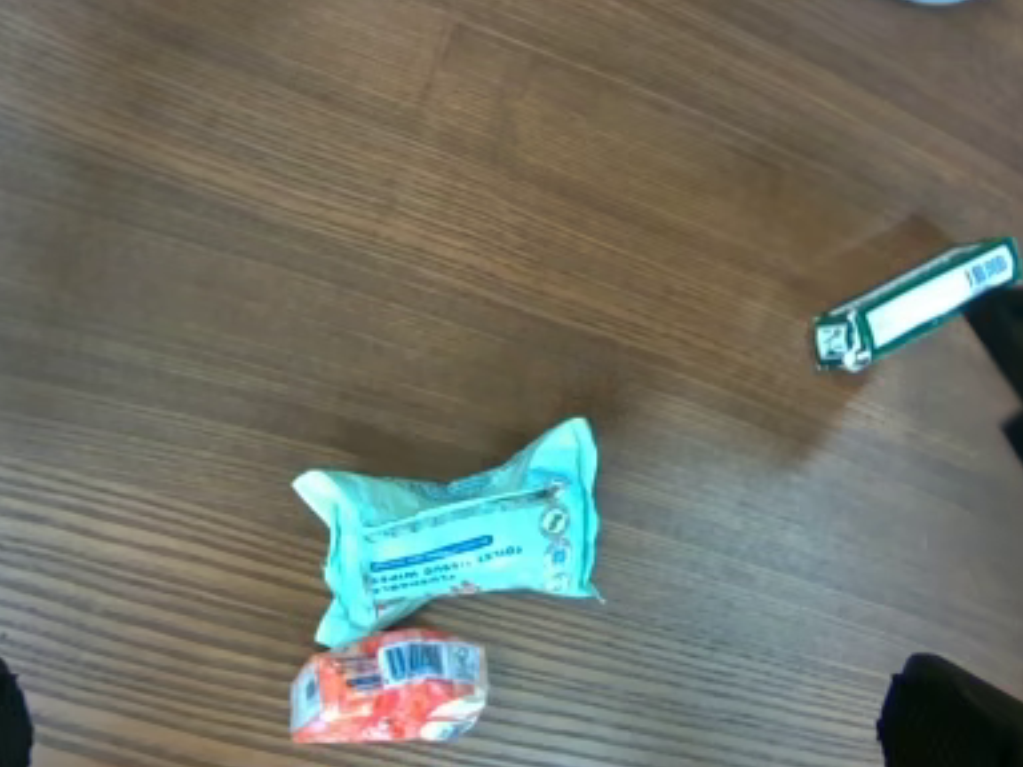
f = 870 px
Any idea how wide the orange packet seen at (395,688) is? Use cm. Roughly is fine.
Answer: approx. 4 cm
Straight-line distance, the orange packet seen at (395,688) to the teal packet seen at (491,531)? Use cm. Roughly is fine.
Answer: approx. 7 cm
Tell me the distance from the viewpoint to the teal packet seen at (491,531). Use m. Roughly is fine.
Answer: approx. 0.34 m
